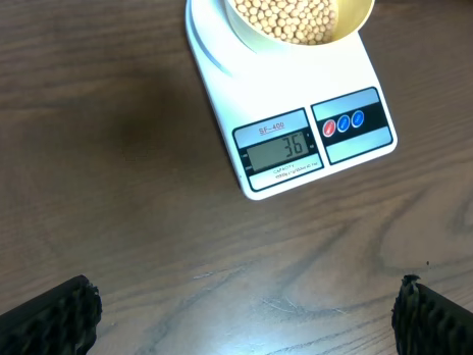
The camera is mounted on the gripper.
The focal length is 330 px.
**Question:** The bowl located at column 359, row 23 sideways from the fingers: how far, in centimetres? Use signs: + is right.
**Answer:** +7.7

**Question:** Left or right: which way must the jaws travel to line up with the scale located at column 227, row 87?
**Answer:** left

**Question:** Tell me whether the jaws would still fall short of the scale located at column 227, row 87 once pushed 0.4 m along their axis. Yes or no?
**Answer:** no

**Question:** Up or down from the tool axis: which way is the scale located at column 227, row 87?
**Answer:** up

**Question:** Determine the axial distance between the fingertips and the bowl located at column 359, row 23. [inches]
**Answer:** 7.5

